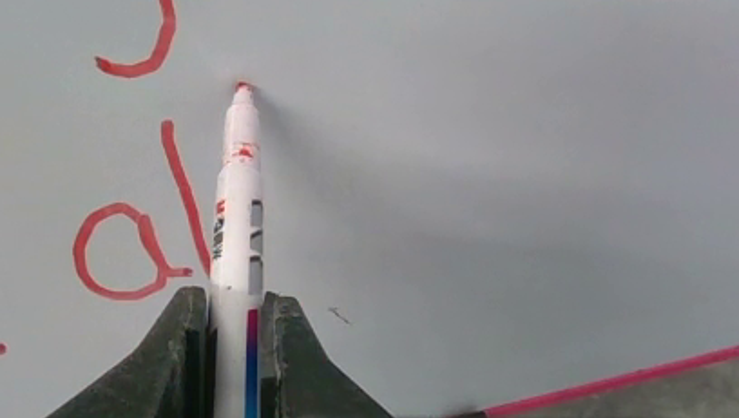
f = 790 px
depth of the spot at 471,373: 27cm.
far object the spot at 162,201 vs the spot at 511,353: The spot at 511,353.
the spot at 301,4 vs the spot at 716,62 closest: The spot at 301,4.
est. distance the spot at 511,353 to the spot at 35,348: 15cm.
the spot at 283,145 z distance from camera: 20cm.
